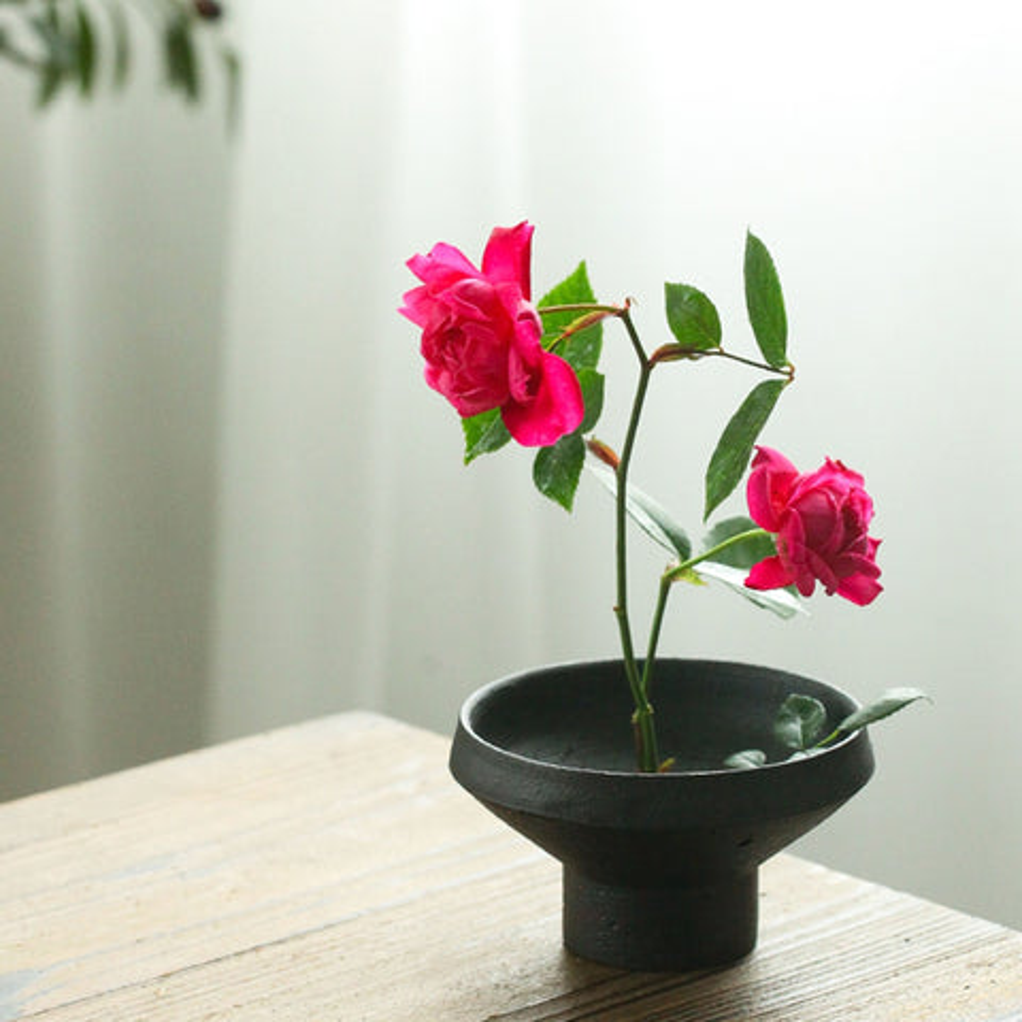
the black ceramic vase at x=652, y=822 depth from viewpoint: 0.879 metres
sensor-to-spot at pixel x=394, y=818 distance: 1.121 metres
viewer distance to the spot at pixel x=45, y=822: 1.126 metres
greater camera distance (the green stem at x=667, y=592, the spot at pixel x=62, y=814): the spot at pixel x=62, y=814
